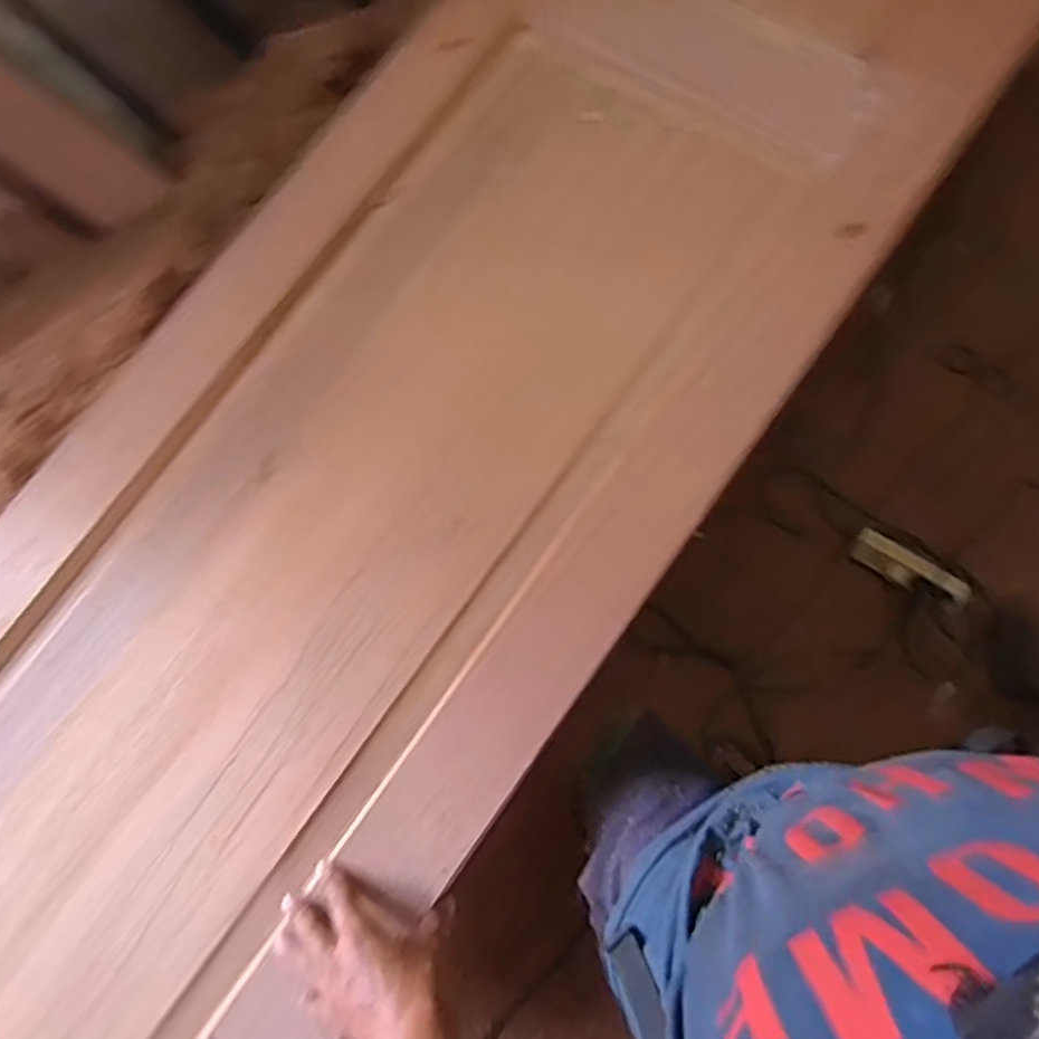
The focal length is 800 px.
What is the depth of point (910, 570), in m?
1.445
